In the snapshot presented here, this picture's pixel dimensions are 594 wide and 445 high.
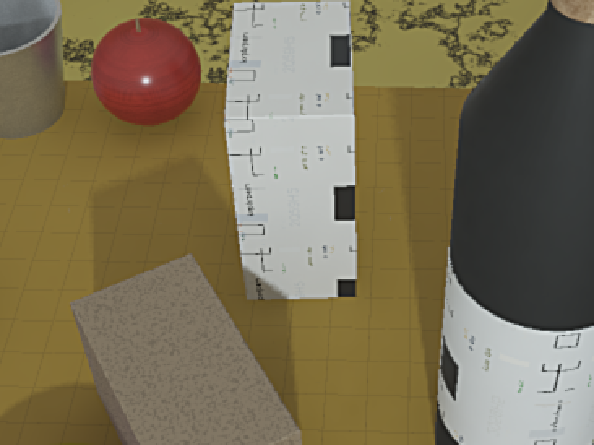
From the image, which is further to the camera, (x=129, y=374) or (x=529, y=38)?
(x=129, y=374)

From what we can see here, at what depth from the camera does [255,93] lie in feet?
1.92

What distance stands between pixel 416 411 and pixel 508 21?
63.79 inches

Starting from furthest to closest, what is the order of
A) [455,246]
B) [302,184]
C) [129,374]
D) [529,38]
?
1. [302,184]
2. [129,374]
3. [455,246]
4. [529,38]

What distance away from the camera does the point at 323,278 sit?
0.67 metres

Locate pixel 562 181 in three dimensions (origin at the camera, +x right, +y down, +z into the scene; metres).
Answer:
(0.099, -0.015, 0.405)

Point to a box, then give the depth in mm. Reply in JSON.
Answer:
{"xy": [193, 413], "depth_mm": 530}

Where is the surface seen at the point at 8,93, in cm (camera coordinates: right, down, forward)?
(-19.3, -8.7, 75.4)

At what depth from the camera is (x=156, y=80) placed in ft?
2.45

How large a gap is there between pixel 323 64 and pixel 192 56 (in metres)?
0.19

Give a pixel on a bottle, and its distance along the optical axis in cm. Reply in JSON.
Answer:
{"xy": [550, 236], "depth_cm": 42.1}

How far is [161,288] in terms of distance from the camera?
584mm

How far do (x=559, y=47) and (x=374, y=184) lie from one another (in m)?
0.36

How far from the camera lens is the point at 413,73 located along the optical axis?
202.9cm

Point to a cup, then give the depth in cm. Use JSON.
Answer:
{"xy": [12, 78], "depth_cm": 74.4}

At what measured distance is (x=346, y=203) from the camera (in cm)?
61.9

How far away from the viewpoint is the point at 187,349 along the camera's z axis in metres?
0.56

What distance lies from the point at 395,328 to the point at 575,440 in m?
0.15

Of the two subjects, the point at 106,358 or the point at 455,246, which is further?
the point at 106,358

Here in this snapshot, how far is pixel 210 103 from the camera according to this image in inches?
31.92
